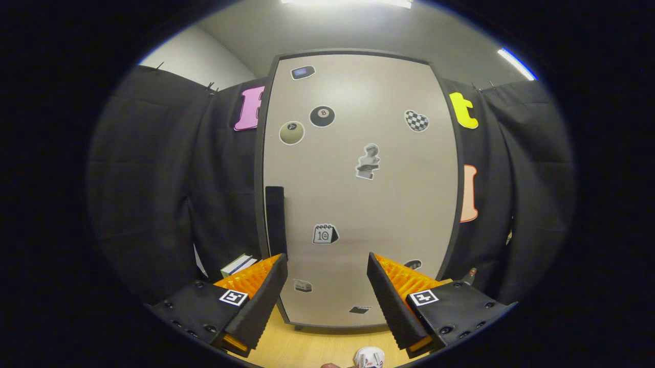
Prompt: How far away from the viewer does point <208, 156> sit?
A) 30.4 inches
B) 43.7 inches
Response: A

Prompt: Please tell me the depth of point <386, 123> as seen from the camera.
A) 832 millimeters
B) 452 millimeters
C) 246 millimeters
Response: C

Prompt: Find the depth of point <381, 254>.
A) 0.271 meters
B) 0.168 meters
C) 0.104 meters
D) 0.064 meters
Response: A

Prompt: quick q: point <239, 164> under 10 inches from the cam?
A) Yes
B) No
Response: B

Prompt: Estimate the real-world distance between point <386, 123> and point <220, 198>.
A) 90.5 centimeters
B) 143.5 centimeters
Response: A

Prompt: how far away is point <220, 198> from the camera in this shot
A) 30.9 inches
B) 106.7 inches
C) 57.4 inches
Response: A

